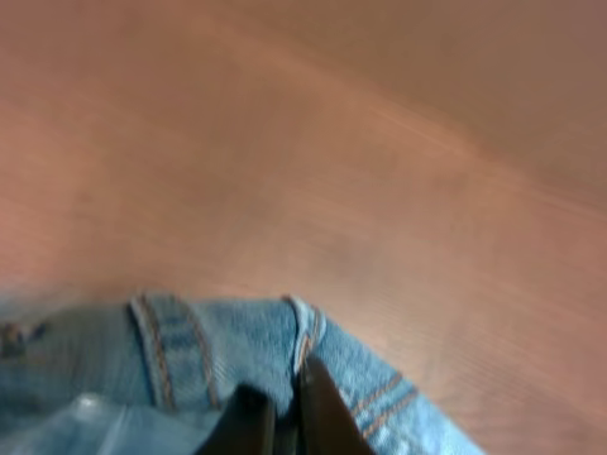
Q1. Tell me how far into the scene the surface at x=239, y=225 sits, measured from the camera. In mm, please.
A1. Seen from the camera, the surface at x=239, y=225 lies at a depth of 356 millimeters.

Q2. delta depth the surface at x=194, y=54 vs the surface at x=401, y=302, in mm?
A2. From the camera, the surface at x=194, y=54 is more distant than the surface at x=401, y=302 by 63 millimeters.

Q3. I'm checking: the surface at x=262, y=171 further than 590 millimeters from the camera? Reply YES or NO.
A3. NO

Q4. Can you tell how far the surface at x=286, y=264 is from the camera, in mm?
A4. The surface at x=286, y=264 has a depth from the camera of 351 millimeters.

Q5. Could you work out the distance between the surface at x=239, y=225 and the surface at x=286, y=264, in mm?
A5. The surface at x=239, y=225 and the surface at x=286, y=264 are 53 millimeters apart.

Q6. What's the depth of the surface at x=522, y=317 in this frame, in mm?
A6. Along the camera's viewing axis, the surface at x=522, y=317 is 388 millimeters out.

